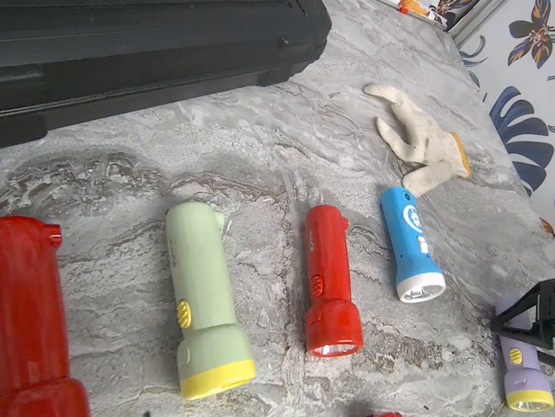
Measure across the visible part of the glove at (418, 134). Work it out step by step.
True size ≈ 13.1 cm
Edge pixels: (398, 89), (440, 183)
Size in the image = √((440 − 398)² + (183 − 89)²) = 103 px
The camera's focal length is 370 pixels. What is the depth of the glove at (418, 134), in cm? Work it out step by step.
Depth = focal length × true size / size in the image = 370 × 13.1 / 103 = 47.1 cm
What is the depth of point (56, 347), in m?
0.192
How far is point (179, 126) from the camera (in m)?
0.319
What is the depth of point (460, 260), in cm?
47.5
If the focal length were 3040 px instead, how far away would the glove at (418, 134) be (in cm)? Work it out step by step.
Depth = focal length × true size / size in the image = 3040 × 13.1 / 103 = 386.6 cm
